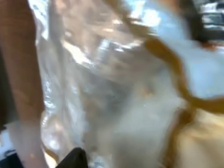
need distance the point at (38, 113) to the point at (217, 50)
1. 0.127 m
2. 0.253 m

2

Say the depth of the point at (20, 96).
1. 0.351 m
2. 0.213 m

1

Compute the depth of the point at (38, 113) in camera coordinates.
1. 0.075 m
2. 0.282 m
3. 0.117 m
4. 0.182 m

2

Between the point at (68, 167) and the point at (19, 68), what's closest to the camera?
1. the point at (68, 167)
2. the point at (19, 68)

1

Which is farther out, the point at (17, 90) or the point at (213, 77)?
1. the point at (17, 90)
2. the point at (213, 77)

1

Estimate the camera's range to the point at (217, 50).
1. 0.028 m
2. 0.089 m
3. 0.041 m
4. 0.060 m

4

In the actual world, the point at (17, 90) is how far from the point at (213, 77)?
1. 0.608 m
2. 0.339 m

2

